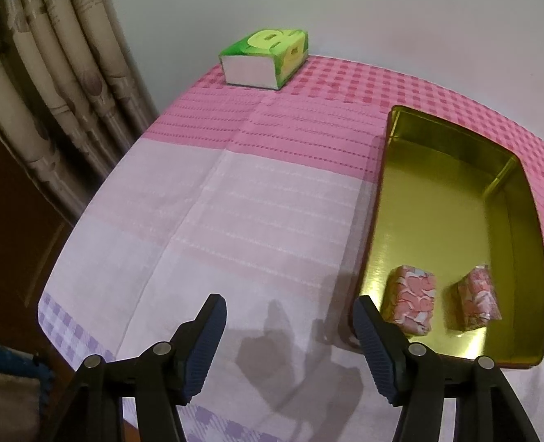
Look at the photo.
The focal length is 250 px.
Give the depth of pixel (x=362, y=400) relative to the camera.
13.8 cm
At which pixel can you see a green tissue box, and how far away, in cm?
(x=265, y=57), 29.8 cm
